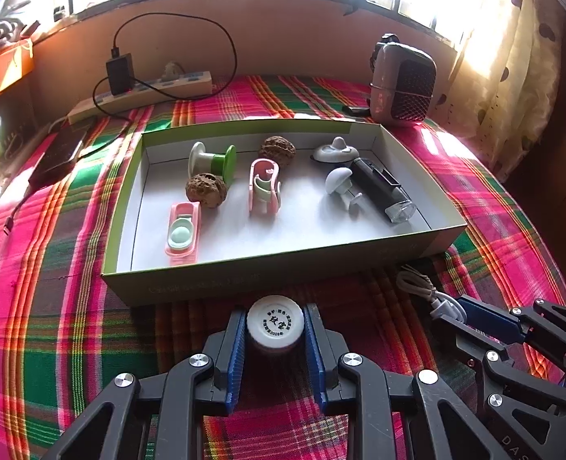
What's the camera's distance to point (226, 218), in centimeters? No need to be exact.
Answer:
17 centimeters
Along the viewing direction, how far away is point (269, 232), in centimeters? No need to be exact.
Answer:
17 centimeters
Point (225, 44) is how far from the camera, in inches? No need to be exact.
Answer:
15 inches
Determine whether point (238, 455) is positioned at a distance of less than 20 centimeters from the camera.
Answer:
yes
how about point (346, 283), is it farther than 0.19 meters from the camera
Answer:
no
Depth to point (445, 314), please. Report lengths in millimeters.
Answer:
125 millimeters
